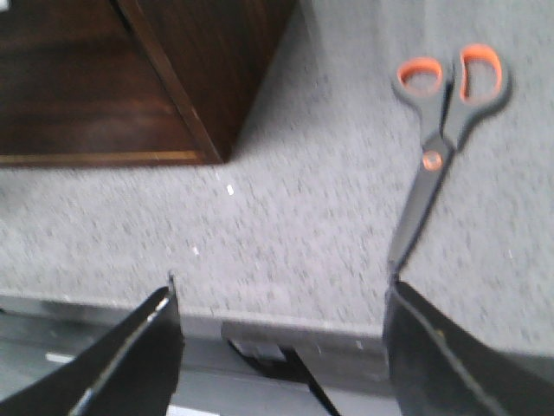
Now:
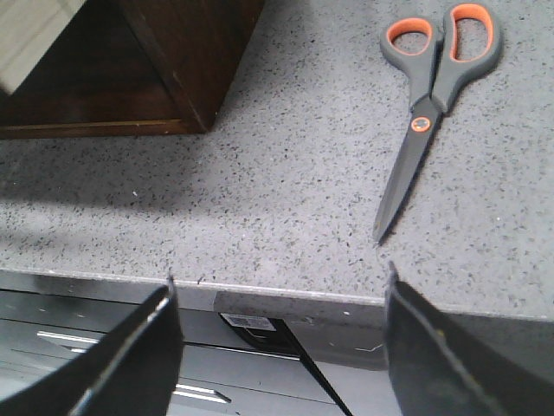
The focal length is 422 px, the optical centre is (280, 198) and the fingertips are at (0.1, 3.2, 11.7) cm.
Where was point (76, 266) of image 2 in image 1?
[92, 293]
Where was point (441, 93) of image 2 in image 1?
[451, 131]
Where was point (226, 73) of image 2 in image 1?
[241, 108]
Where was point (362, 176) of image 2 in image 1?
[374, 210]
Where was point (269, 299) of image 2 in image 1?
[282, 330]
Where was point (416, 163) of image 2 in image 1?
[428, 198]
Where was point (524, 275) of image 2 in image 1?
[537, 310]
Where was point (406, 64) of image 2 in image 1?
[417, 103]
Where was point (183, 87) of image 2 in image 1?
[200, 119]
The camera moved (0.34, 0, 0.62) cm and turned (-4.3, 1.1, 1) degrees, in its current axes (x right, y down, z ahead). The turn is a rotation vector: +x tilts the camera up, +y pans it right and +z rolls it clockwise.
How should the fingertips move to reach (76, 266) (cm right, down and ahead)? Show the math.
Same point in image 1: (92, 293)
Lens distortion: small
With the camera's turn undone = (92, 293) rotated by (4.3, -1.1, -1) degrees = (86, 264)
Shift in x = 86 - 76 = 10 px
Pixels from centre = 86 - 280 = -194 px
Depth = (focal length * move right - pixels from centre * move ahead) / shift = (422 * 0.34 - (-194) * 0.62) / 10 = (143.48 - (-120.28)) / 10 = 263.76 / 10 = 26.4 cm
Right of the camera: about -12.5 cm
Down from the camera: about 4.2 cm
From the fingertips = (right, down, depth) - fingertips = (-12.5, 4.2, 26.4) - (0.1, 3.2, 11.7) = (-12.6, 1.0, 14.7) cm
Would the fingertips close on that exact spot? no
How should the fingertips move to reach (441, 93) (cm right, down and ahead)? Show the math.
Same point in image 1: (451, 131)
Lens distortion: small
With the camera's turn undone = (451, 131) rotated by (4.3, -1.1, -1) degrees = (443, 96)
Shift in y = 96 - 93 = 3 px, too small to triangulate
Depth: about 26.0 cm
Right of the camera = (x - centre x) * depth / focal length = (441 - 280) * 26.0 / 422 = 9.9 cm
Down from the camera = (y - centre y) * depth / focal length = (93 - 198) * 26.0 / 422 = -6.5 cm
From the fingertips = (right, down, depth) - fingertips = (9.9, -6.5, 26.0) - (0.1, 3.2, 11.7) = (9.8, -9.7, 14.3) cm
Would the fingertips close on that exact spot? no
